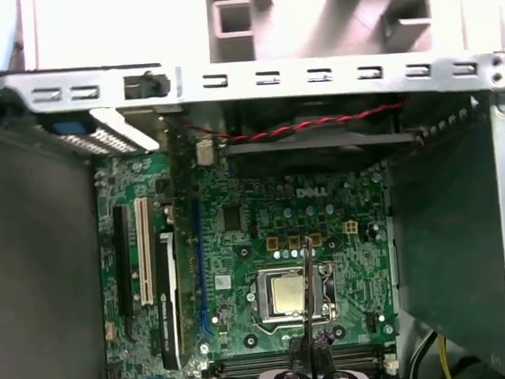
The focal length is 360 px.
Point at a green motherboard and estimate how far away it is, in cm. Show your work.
Location: (230, 232)
Endpoints: (103, 283), (388, 262)
Apparent span = sqrt((388 - 103)^2 + (283 - 262)^2) = 286 px
Real span ≈ 24.2 cm
Distance from the camera = focal length * real span / apparent span = 360 * 24.2 / 286 = 30.5 cm
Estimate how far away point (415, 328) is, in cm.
31.9
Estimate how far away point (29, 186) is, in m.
0.219
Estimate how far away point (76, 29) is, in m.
0.315
